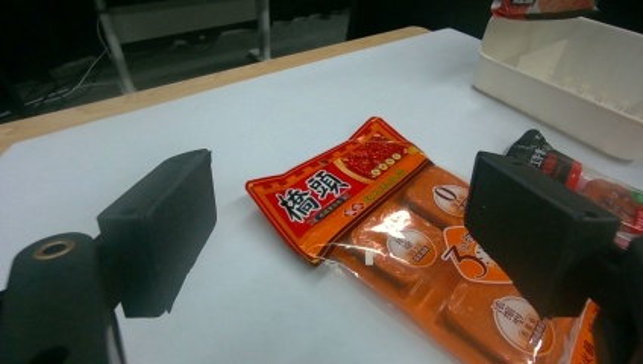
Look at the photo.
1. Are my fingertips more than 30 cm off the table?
No.
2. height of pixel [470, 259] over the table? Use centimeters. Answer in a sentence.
It's 2 cm up.
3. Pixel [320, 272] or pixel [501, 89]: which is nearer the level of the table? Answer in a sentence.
Pixel [320, 272] is lower.
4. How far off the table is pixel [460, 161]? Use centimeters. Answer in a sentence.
It's 0 cm up.
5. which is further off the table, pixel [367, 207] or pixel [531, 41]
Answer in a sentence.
It's pixel [531, 41].
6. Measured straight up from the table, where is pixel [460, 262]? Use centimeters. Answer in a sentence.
It's 2 cm up.
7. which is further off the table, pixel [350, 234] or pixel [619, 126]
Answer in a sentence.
Pixel [619, 126] is higher.
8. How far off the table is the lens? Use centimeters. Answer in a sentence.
It's 21 cm up.
